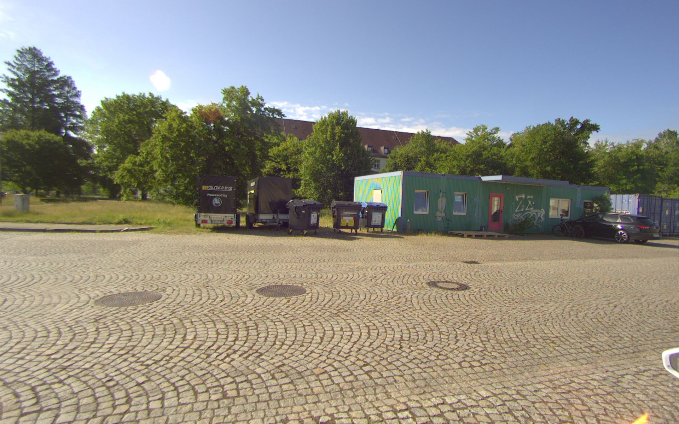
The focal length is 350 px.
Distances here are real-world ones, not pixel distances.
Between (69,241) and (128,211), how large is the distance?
24.9 feet

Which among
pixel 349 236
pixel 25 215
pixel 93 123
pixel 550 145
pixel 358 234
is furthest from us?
pixel 93 123

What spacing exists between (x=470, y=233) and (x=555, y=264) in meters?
7.09

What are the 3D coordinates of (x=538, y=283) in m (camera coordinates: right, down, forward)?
(3.90, 1.32, 6.92)

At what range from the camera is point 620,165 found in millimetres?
54414

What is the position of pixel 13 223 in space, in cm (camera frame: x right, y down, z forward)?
(-1390, 38, 1472)

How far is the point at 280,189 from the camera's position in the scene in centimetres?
1625

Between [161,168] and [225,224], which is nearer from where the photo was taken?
[225,224]

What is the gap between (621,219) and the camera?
1743 centimetres

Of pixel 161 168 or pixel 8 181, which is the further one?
pixel 8 181

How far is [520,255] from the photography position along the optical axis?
11.6m

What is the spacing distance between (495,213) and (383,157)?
5981 centimetres

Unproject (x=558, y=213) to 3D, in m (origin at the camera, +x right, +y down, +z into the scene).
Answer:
(13.51, -0.05, 21.74)

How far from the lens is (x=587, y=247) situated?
14144 mm

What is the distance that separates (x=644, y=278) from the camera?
7.97 m

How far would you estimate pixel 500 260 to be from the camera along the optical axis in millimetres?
10782

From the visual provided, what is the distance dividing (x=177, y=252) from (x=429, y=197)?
495 inches

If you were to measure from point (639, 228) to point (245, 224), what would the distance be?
1922 centimetres

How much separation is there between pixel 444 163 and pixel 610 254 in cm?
3166

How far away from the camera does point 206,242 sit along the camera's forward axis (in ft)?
36.9

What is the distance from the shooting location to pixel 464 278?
23.6 ft

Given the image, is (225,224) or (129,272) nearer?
(129,272)

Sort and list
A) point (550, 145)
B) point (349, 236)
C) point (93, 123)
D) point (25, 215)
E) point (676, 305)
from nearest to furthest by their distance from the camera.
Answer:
1. point (676, 305)
2. point (349, 236)
3. point (25, 215)
4. point (550, 145)
5. point (93, 123)
